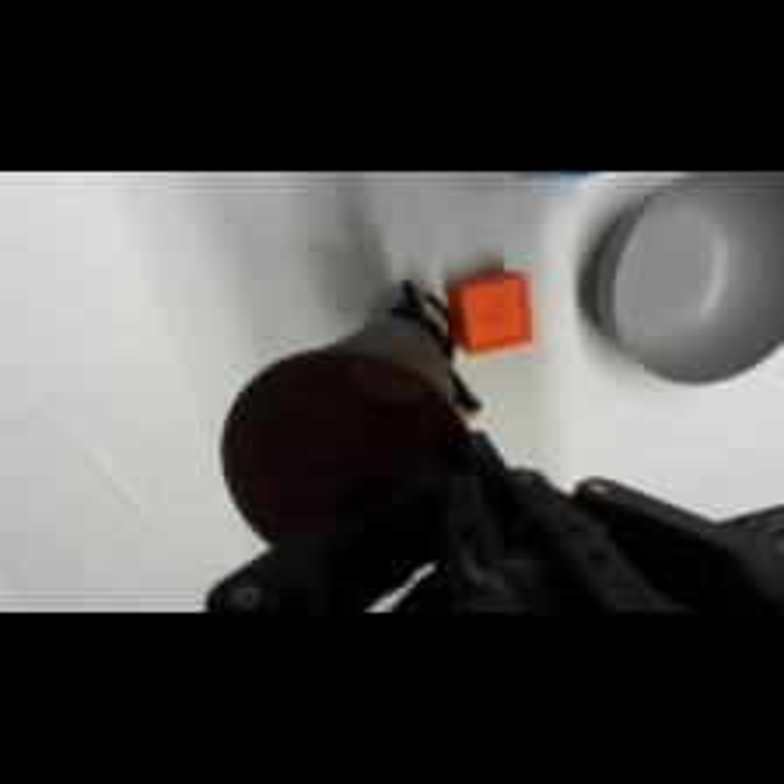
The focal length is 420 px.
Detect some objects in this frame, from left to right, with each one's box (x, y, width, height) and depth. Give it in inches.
- orange cube: [448, 273, 88, 84], 13.3 in
- gray bowl: [598, 172, 186, 213], 15.2 in

